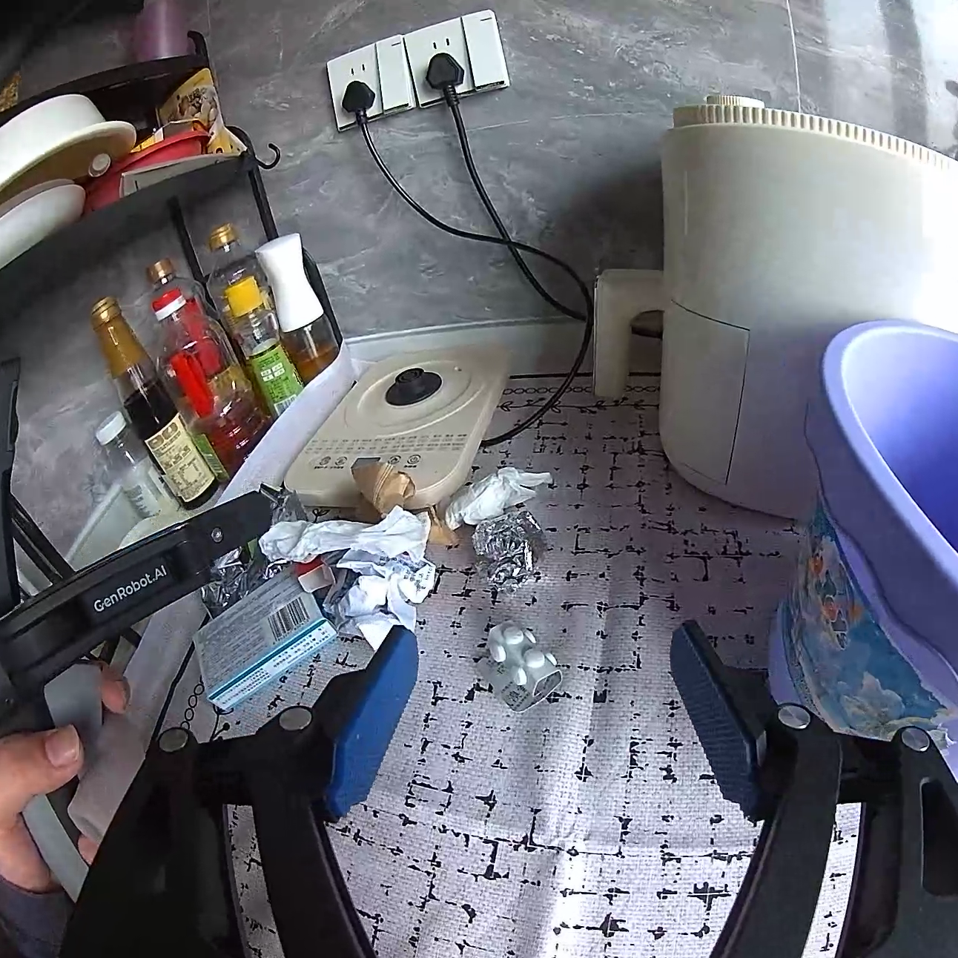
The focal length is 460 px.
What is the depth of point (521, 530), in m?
0.260
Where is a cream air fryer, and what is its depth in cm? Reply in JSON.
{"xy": [804, 225], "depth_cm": 15.3}
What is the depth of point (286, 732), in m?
0.069
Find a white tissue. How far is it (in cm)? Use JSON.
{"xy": [503, 490], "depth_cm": 27.9}
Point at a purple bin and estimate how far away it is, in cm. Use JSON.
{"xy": [915, 597], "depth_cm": 7.5}
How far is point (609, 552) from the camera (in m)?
0.291
